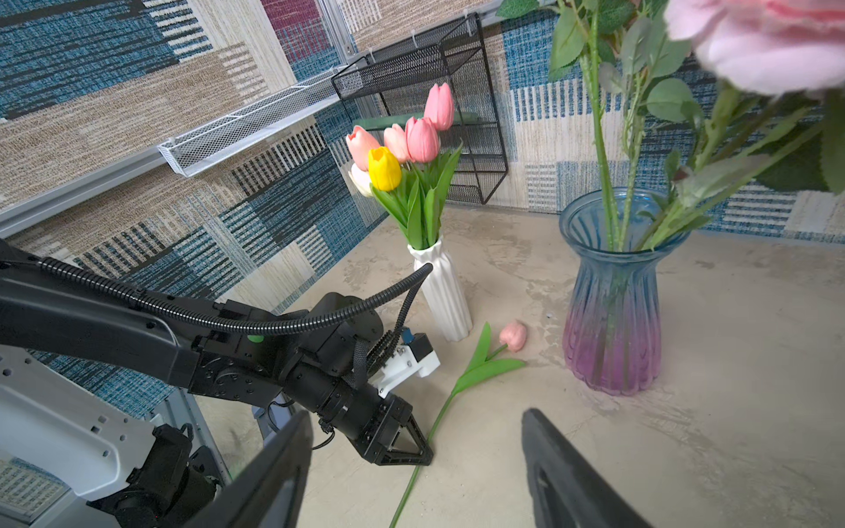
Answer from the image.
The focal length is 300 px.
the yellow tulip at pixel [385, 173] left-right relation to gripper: Left
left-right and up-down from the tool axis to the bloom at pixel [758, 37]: Right 0.096 m, up 0.103 m
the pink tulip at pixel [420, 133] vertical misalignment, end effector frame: Up 0.061 m
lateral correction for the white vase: Right
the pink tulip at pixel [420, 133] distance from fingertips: 0.283 m
